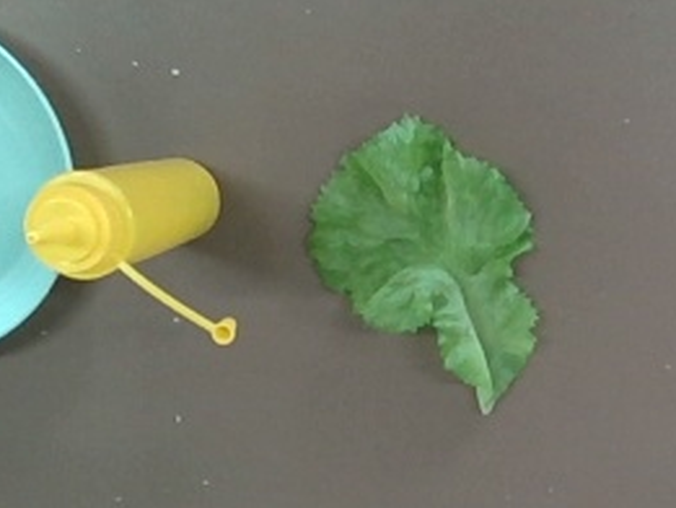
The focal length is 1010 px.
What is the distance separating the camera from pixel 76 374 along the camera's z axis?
2.043 ft

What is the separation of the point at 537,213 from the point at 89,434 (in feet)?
0.981

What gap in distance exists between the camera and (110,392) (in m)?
0.621

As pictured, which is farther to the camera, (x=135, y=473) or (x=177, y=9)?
(x=135, y=473)

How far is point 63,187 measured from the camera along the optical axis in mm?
450

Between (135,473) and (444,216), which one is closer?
(444,216)

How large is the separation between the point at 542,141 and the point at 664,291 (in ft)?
0.365

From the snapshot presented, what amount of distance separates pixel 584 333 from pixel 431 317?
90 millimetres

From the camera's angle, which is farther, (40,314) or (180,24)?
(40,314)

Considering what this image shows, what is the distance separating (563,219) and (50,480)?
0.348m

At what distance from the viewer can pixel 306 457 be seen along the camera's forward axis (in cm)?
60.7

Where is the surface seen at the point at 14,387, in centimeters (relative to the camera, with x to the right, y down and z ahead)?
(-19.0, 8.0, 63.0)

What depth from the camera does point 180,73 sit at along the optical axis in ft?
1.917

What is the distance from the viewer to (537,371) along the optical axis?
577mm

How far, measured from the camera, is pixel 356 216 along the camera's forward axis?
0.573 metres

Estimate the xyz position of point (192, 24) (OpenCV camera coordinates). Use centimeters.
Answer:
(-7.8, -12.7, 57.8)

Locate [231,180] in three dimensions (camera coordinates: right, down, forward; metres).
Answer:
(-0.058, -0.042, 0.589)

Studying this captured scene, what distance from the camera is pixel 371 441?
599 millimetres

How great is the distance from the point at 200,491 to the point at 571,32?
0.348 meters

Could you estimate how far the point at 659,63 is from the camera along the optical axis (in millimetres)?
538

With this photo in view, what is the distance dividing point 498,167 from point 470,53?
65mm
